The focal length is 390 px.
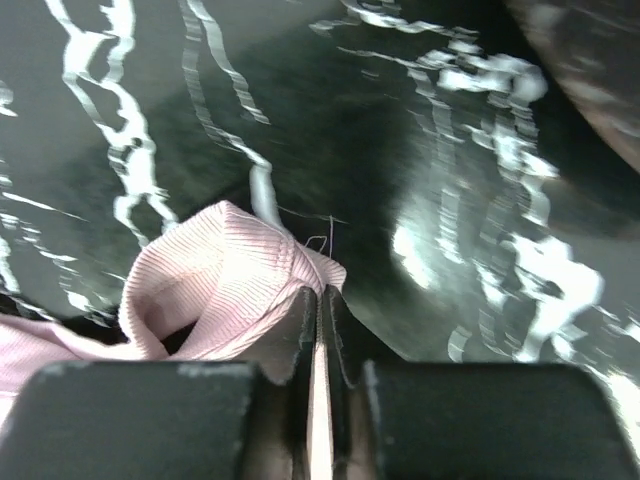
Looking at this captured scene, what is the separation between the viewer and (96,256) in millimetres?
160

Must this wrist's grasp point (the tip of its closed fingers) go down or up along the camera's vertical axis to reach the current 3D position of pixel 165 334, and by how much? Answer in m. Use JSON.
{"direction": "down", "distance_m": 0.019}

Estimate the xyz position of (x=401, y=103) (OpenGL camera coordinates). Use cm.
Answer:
(2.7, 4.9, -13.7)

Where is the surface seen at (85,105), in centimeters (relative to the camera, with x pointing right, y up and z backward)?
(-8.8, 5.1, -14.3)

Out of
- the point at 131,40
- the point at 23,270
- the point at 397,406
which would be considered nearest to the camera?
the point at 397,406

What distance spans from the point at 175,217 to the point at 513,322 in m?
0.14

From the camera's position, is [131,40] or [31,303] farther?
[31,303]

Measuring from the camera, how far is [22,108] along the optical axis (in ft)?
0.47

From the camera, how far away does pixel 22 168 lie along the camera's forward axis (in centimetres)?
15.1

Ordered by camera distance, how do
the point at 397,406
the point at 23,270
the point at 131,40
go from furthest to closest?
the point at 23,270, the point at 131,40, the point at 397,406

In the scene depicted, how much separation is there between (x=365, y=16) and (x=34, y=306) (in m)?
0.18

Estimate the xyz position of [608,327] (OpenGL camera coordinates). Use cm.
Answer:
(11.4, -3.3, -15.6)

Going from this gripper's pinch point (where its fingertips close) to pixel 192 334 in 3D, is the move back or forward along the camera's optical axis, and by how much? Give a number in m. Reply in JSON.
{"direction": "forward", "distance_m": 0.018}

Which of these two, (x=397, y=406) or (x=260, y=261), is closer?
(x=397, y=406)

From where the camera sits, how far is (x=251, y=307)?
158 mm

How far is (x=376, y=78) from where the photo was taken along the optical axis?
0.443 ft

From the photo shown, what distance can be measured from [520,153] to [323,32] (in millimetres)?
81

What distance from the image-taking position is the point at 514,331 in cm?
15.9

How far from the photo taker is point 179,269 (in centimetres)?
15.7

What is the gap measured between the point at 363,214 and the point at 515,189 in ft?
0.18

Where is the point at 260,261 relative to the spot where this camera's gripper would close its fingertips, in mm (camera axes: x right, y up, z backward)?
(-23, 13, -1)

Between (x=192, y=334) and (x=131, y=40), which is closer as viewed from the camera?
(x=131, y=40)

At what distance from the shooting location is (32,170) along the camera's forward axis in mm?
151

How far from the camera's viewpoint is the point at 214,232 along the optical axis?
15.0 centimetres

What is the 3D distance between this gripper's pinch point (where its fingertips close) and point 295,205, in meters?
0.04

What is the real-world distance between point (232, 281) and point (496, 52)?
0.13 metres

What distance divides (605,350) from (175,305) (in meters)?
0.18
